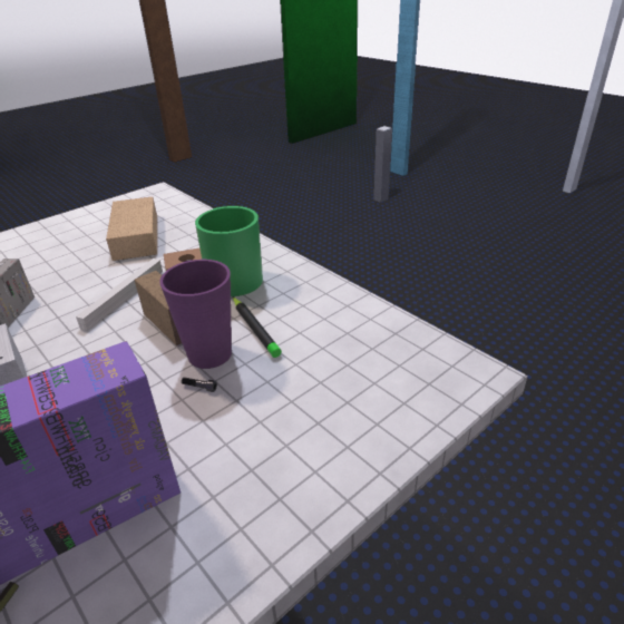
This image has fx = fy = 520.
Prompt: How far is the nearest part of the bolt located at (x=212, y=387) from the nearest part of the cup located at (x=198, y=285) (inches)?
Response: 0.9

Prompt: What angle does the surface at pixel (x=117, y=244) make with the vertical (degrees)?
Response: 0

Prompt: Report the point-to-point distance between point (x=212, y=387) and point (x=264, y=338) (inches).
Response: 3.5

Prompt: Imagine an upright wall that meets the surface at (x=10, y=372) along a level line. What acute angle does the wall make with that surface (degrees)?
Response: 0

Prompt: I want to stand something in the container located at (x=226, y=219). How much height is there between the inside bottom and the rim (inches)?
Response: 3.6

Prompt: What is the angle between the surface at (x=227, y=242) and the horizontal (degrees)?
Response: 90

